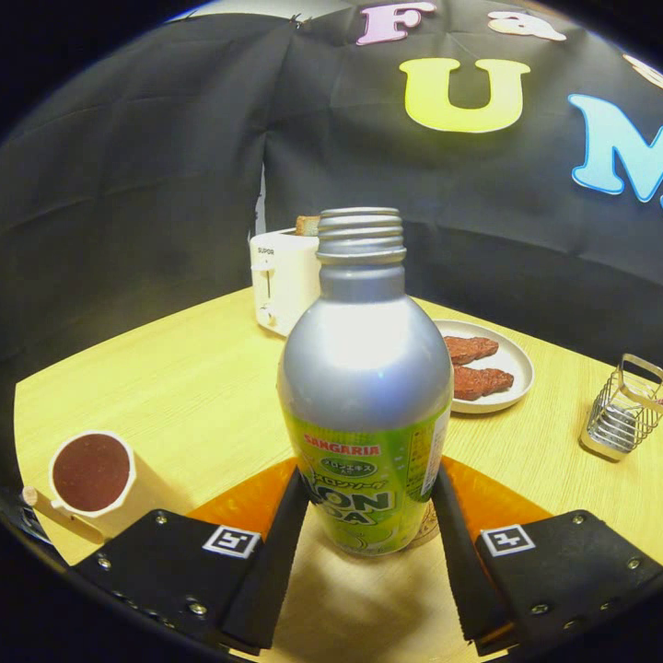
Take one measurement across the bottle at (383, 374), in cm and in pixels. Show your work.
Real size ≈ 5.5 cm
Opposite edges: (281, 402), (448, 357)
Apparent size = √((448 - 281)² + (402 - 357)²) = 173 px
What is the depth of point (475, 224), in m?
0.53
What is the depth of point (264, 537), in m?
0.07
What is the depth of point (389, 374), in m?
0.08
